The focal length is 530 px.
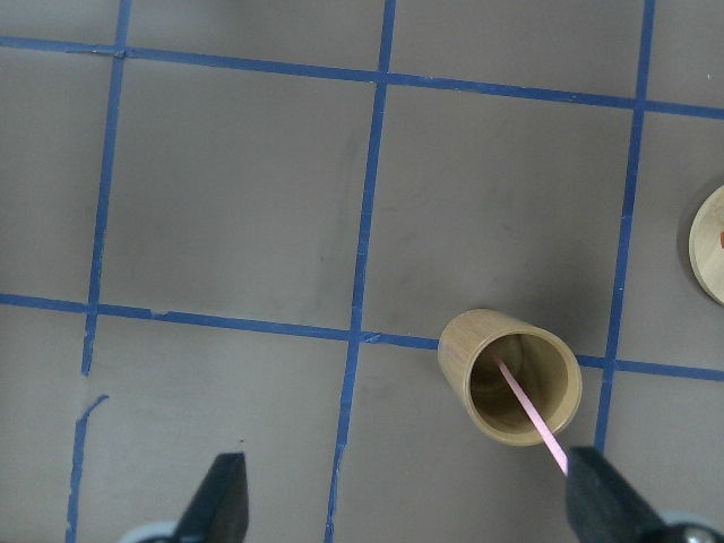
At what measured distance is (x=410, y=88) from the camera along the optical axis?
47.6 cm

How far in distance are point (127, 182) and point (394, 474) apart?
14.44 inches

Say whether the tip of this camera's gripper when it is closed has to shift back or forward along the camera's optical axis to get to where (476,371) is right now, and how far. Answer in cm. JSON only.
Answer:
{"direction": "forward", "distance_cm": 31.2}

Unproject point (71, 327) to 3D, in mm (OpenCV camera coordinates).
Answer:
(-273, 51, 492)

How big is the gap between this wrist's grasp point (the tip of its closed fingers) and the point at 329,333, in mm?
327

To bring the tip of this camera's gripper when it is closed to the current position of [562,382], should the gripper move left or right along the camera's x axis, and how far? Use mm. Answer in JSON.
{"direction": "right", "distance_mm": 129}

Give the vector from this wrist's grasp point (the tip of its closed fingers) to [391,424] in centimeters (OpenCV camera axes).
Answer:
(1.4, 8.3, 32.7)

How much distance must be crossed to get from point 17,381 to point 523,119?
0.531 meters

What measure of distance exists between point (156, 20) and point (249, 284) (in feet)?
0.834

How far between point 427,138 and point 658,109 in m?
0.211

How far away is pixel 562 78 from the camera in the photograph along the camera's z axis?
47.4 cm

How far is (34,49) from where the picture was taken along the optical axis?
1.572 ft

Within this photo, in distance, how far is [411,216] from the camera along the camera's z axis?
48.0cm

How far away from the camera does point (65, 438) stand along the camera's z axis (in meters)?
0.497

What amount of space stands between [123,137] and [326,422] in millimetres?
323

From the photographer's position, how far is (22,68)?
481mm

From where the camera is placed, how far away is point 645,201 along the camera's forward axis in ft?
1.564

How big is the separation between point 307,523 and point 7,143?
0.451 meters

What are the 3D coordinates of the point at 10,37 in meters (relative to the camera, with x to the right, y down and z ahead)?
(-0.324, -0.216, 0.479)

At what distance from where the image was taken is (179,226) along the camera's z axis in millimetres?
485

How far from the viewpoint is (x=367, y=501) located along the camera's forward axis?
491mm

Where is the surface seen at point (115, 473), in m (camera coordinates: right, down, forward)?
(-0.235, 0.190, 0.497)
